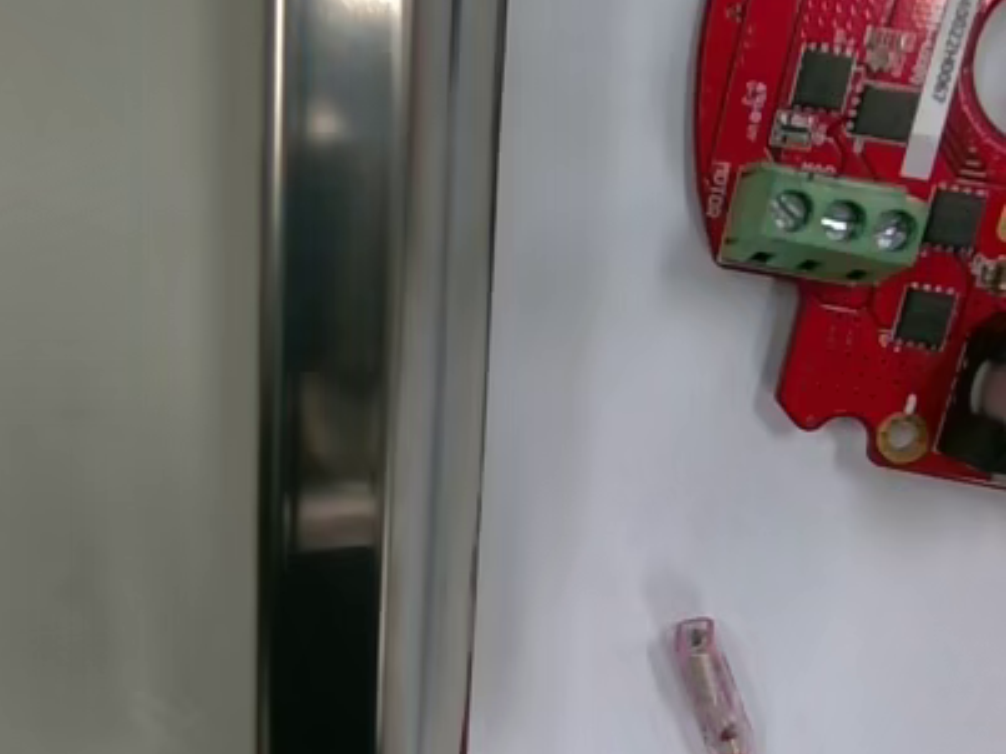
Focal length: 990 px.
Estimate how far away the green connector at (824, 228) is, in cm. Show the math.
Actual size ≈ 2.0 cm
Endpoints: (728, 210), (920, 246)
Apparent size = √((920 - 728)² + (246 - 210)²) = 195 px
Distance = focal length · actual size / apparent size = 990 · 2.0 / 195 = 10.2 cm
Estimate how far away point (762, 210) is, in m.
0.101
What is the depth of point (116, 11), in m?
0.100
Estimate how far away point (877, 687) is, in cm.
12.4
